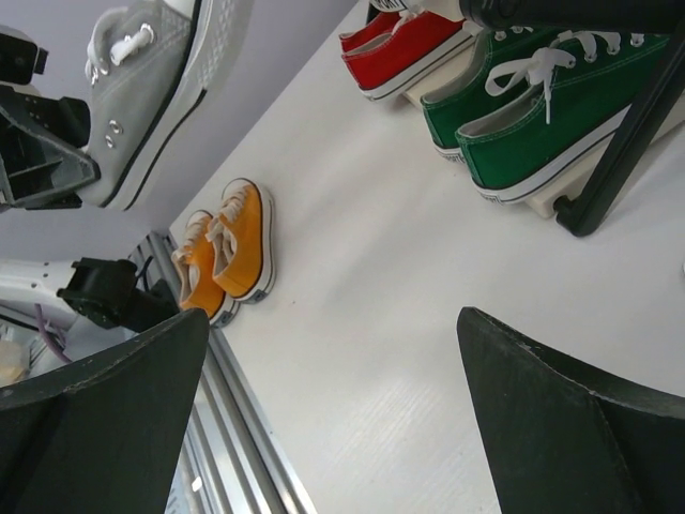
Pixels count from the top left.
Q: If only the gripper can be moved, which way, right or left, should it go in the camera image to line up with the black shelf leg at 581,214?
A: right
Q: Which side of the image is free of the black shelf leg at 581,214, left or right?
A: left
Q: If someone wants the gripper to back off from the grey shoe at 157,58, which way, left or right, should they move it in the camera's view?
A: right
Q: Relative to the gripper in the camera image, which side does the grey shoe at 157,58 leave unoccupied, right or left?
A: right
